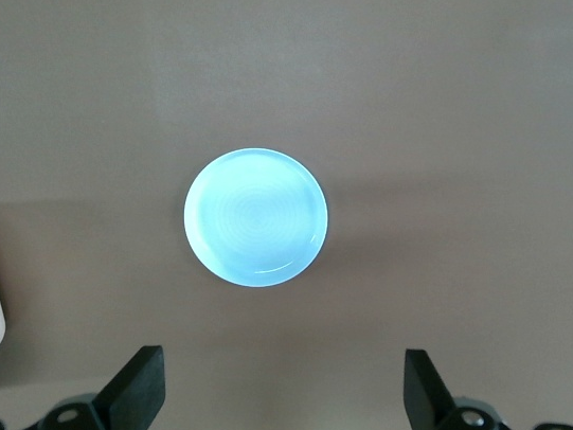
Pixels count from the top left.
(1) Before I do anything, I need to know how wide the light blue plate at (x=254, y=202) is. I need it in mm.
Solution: 184 mm
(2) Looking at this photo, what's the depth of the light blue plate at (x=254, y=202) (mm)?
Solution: 544 mm
